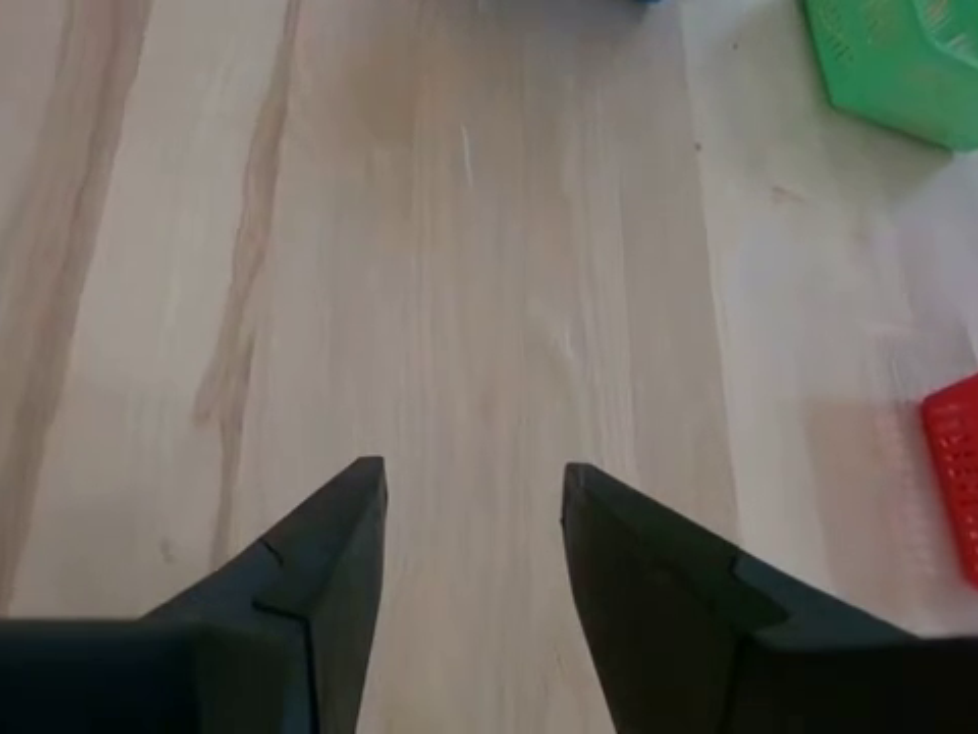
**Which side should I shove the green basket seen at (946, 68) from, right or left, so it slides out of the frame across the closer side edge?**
left

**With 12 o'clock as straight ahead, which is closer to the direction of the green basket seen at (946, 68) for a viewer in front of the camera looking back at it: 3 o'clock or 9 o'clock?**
9 o'clock

